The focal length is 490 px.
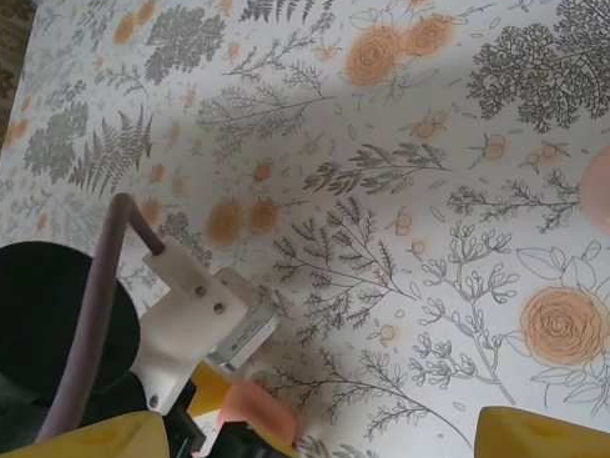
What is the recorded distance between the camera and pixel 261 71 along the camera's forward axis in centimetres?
41.9

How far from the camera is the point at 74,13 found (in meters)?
0.684

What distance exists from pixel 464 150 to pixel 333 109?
0.110 metres

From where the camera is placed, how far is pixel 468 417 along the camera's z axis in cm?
25.4

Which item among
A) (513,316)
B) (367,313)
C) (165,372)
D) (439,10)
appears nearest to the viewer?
(165,372)

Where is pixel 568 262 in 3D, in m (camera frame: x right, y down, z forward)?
(0.134, 0.017, 0.244)

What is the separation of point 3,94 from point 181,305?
29.71 inches

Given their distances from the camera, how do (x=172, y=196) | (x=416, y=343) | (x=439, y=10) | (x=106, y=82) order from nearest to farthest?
(x=416, y=343) → (x=439, y=10) → (x=172, y=196) → (x=106, y=82)

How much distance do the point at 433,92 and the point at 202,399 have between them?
245mm

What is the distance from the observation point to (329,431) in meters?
0.302

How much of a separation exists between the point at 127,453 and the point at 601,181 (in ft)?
0.763

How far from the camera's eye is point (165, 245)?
0.803 ft

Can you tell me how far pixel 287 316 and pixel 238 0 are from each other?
0.304 metres

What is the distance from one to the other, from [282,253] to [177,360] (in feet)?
0.467

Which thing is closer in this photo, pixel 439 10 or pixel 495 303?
pixel 495 303

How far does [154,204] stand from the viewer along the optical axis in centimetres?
46.8

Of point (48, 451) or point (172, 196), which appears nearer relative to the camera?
point (48, 451)

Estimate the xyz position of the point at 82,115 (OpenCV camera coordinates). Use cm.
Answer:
(-26.9, -13.7, 59.7)

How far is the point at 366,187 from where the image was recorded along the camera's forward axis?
32.8 cm

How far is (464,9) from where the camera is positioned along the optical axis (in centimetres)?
31.4

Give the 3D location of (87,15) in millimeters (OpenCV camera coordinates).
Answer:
(-288, -283, 657)

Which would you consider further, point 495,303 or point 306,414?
point 306,414

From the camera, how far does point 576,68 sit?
0.865ft
